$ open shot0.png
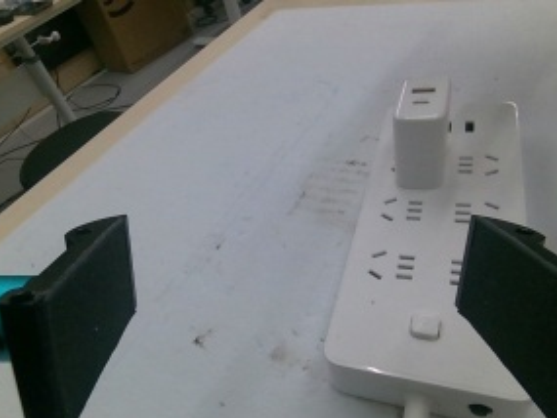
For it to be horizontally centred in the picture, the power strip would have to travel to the left.
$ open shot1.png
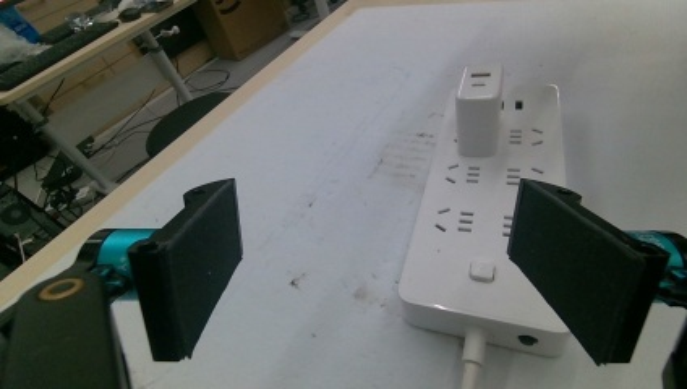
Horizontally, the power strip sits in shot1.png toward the right.
